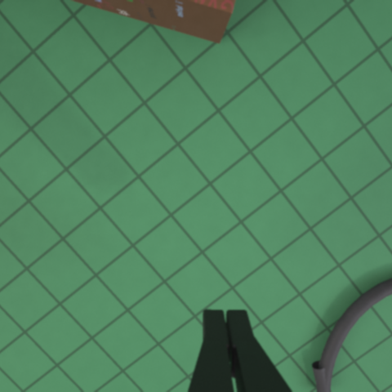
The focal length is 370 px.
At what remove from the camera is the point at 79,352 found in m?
0.169

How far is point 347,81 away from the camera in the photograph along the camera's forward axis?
5.98 inches

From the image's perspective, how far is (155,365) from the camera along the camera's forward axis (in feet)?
0.562

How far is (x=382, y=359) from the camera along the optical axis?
0.571 feet

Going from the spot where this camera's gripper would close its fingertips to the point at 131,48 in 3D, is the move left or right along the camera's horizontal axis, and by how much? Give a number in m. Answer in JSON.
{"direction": "left", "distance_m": 0.035}

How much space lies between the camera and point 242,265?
16.4 cm

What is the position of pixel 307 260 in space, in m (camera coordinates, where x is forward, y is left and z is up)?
(0.165, -0.049, -0.029)

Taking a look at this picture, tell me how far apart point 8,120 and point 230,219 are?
0.101m

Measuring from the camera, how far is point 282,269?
0.541 feet

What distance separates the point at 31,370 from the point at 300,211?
142 mm

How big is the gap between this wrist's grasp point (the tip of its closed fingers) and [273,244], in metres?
0.051

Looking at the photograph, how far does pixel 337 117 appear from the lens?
0.154 meters

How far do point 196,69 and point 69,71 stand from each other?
51mm

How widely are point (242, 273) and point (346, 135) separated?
73mm

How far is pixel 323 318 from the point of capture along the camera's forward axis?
0.170 meters

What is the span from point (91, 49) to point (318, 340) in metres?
0.159

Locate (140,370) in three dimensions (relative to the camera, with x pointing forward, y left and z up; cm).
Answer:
(17.1, 2.6, -8.1)

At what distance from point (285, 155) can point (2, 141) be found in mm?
118

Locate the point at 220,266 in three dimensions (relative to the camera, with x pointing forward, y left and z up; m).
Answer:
(0.164, -0.011, -0.031)

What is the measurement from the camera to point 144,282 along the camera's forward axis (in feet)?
0.539
